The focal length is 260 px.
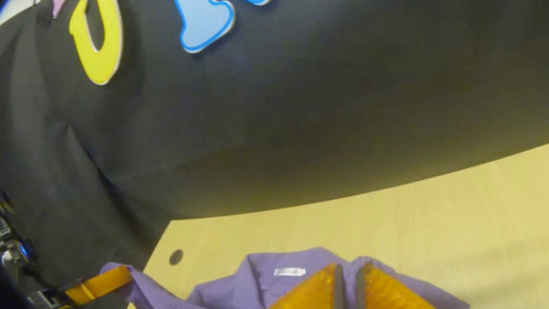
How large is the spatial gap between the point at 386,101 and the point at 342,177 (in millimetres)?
169

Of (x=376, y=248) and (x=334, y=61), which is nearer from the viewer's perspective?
(x=334, y=61)

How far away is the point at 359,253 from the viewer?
32.6cm

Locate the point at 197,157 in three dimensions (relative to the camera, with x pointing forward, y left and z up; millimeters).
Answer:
(518, 162, -8)

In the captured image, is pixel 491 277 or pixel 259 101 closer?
pixel 491 277

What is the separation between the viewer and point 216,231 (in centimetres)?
57.0

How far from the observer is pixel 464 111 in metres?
0.26

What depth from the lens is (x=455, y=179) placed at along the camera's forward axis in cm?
32.2

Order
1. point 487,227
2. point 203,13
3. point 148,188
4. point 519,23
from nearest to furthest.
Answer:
point 519,23
point 487,227
point 203,13
point 148,188

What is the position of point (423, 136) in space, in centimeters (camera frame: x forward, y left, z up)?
(30.9, -20.4, 2.8)

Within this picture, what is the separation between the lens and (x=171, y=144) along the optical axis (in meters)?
0.53

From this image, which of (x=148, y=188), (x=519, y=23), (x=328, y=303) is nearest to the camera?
(x=328, y=303)

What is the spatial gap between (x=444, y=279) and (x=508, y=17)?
368mm

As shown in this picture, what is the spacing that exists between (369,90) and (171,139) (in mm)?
412

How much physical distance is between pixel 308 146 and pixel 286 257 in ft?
0.66

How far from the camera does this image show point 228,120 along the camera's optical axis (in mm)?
418

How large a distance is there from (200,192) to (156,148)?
15.8 cm

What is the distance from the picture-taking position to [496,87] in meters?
0.22

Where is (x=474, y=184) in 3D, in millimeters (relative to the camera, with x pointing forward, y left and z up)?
(292, -290, -55)

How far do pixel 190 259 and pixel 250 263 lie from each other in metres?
0.23

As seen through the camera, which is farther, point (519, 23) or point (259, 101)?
point (259, 101)

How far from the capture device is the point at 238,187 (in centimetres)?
52.5

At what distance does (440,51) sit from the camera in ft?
0.73
